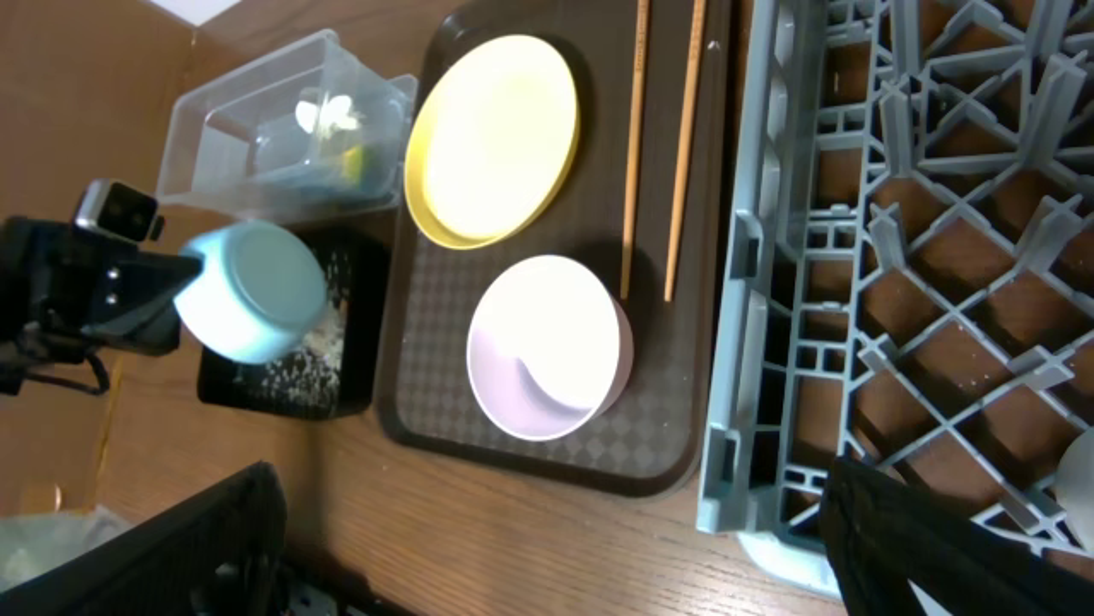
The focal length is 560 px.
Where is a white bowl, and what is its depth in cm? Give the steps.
Position in the image: (549, 339)
Endpoints: (496, 280), (592, 417)
Size in the image = sqrt((592 - 496)^2 + (417 - 280)^2) = 167 px
Physical size: about 11.3 cm
Depth = focal length * physical size / size in the image = 560 * 11.3 / 167 = 37.9 cm
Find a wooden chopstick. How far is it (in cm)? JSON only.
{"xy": [681, 154], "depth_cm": 36.8}
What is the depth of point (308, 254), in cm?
47.0
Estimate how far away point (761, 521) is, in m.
0.269
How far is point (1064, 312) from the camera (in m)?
0.249
